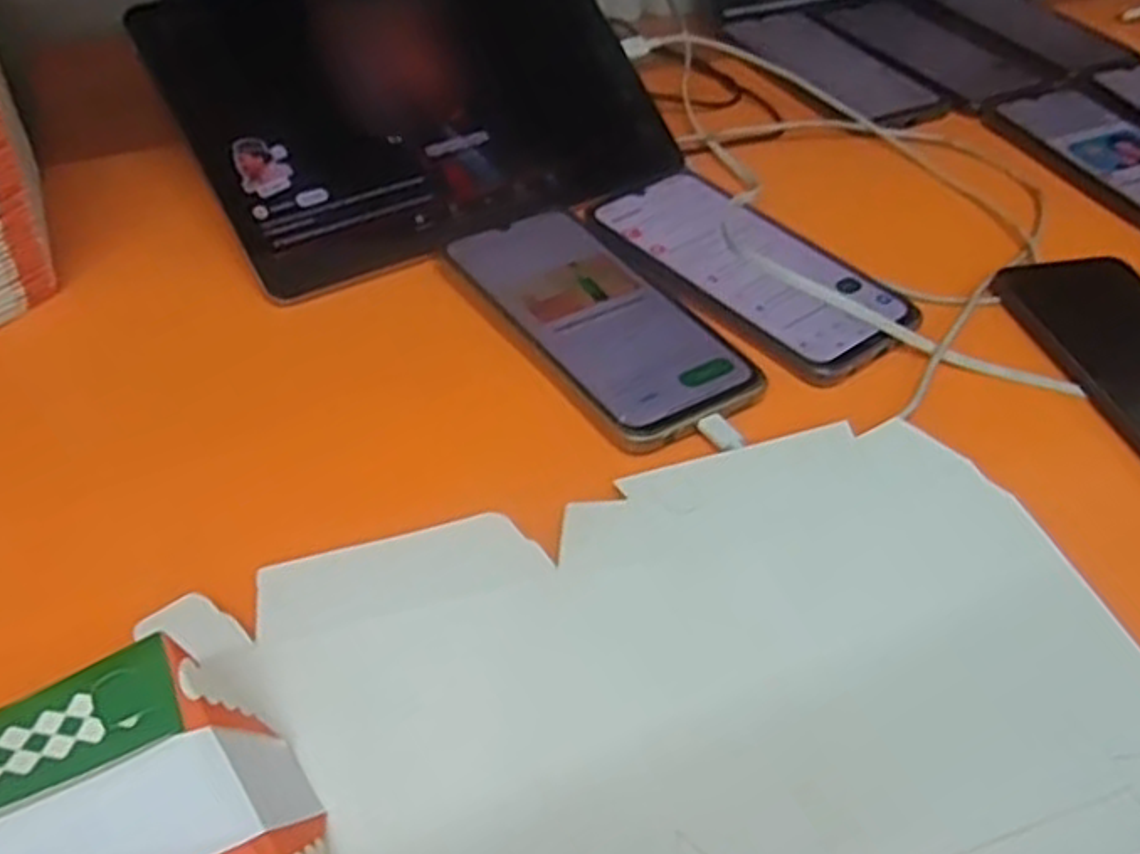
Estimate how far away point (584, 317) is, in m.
0.46
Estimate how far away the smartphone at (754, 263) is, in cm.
49.7
